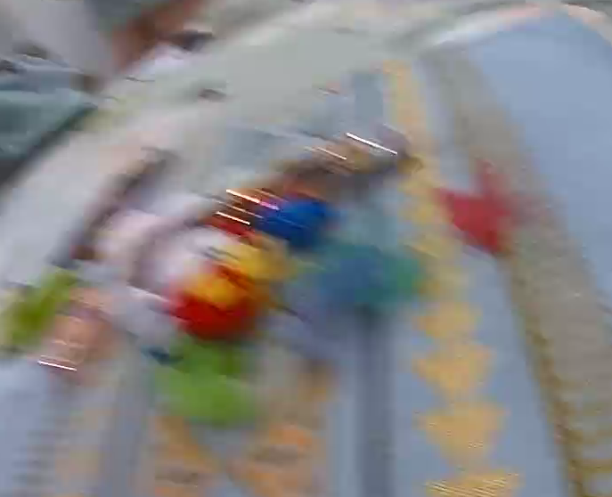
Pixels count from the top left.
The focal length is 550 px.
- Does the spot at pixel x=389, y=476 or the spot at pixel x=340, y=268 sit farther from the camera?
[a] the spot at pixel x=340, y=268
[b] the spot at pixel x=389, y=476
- a
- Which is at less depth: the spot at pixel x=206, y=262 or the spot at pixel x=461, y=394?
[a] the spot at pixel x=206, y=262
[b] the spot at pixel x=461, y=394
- b
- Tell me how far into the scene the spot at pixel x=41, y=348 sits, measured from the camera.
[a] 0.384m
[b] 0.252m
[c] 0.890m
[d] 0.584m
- a
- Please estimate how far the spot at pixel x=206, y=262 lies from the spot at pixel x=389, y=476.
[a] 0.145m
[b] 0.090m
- a
